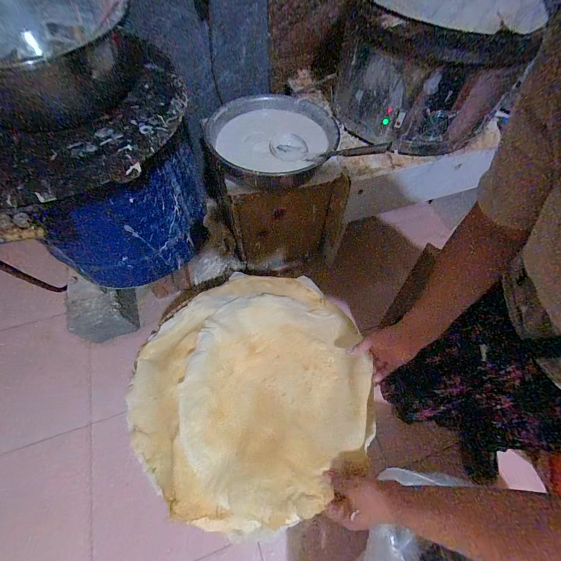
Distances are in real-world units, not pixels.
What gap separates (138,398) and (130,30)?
2.789 ft

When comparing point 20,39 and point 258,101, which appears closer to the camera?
point 20,39

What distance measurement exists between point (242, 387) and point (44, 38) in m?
0.892

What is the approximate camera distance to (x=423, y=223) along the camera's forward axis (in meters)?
1.313

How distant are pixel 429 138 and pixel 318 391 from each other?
2.640 feet

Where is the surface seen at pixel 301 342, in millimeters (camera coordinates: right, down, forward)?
(48, 144, 612)

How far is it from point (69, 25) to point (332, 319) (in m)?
0.878

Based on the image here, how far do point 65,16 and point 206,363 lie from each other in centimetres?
80.6

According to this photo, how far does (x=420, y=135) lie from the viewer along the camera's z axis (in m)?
0.802

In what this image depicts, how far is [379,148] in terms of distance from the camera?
590 mm

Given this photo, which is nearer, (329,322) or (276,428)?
(276,428)

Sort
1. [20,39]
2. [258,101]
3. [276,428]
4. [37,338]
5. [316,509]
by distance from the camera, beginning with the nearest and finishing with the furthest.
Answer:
[316,509] → [276,428] → [20,39] → [258,101] → [37,338]

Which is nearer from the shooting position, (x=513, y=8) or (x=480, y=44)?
(x=513, y=8)

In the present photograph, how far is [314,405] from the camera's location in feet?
1.757

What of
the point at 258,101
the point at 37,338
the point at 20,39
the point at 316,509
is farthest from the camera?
the point at 37,338

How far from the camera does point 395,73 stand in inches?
27.01

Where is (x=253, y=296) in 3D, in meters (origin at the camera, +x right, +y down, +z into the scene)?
(-0.069, 0.041, 0.671)

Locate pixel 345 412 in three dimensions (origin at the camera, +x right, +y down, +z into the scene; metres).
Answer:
(0.126, 0.258, 0.517)

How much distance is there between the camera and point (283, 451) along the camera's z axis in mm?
485

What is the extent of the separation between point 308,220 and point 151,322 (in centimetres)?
85.0

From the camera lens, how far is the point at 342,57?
816mm

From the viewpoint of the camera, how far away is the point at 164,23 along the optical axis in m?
0.581

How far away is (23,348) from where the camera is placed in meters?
1.018
